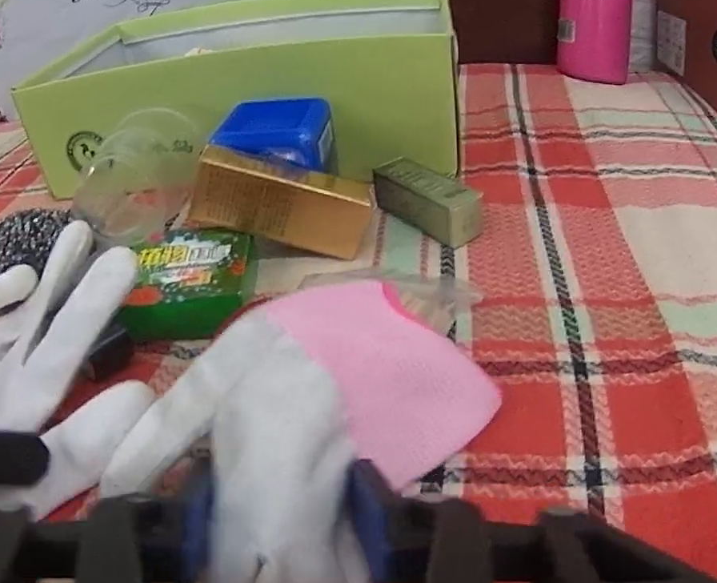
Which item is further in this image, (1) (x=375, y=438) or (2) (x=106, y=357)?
(2) (x=106, y=357)

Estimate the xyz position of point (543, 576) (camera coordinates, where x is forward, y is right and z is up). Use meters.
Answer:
(0.078, 0.029, -0.041)

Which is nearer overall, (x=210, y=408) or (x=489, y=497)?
(x=210, y=408)

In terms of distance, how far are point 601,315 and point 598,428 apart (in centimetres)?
6.2

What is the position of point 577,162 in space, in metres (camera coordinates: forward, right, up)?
(0.345, 0.136, 0.079)

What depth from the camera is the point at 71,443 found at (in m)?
0.18

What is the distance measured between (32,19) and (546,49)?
0.55 meters

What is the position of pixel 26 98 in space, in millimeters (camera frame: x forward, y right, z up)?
(328, -210, 130)

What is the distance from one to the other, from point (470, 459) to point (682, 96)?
391mm

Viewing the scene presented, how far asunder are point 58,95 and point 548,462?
13.30 inches

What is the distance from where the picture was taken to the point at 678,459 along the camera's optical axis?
0.17 metres

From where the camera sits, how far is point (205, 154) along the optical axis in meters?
0.26

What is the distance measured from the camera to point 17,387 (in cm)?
19.1

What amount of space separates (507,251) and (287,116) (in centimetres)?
12.8

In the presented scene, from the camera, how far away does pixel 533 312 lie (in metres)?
0.24

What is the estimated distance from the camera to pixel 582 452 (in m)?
0.18

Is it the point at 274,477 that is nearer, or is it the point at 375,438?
the point at 274,477

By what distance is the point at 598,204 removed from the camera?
0.31m

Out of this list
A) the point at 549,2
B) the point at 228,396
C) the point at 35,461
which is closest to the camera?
the point at 228,396

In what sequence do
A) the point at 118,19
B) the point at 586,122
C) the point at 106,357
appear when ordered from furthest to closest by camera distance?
the point at 118,19
the point at 586,122
the point at 106,357

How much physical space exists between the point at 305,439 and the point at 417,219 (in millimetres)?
186

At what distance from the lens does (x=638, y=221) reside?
0.29 meters

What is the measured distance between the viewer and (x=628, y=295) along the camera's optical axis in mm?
241
